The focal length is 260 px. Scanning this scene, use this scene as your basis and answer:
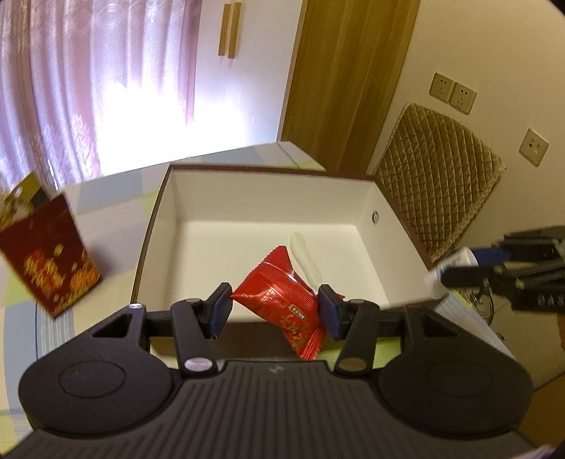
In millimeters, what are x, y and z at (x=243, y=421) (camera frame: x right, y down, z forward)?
(-7, 39, 42)

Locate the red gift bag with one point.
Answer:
[49, 262]

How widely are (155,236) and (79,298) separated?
17.1 centimetres

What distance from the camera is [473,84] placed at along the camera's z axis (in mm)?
580

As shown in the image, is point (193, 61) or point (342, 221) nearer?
point (342, 221)

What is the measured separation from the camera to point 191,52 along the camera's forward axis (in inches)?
42.24

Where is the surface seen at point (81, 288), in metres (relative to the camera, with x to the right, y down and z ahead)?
(-0.269, 0.087, 0.283)

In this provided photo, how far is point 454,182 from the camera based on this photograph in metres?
0.71

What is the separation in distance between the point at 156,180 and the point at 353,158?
29.68 inches

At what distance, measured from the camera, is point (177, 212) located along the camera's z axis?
42.2 cm

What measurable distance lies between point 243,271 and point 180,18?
1.26m

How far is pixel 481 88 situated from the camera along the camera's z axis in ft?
1.85

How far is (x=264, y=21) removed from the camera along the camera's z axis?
60.4cm

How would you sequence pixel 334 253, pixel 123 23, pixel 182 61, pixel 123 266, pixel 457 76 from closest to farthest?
pixel 123 266, pixel 334 253, pixel 457 76, pixel 123 23, pixel 182 61

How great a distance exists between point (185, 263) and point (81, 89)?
3.872 ft

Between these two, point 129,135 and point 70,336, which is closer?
point 70,336

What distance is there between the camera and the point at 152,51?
0.97 meters

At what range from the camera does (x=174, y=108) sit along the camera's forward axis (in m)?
1.25
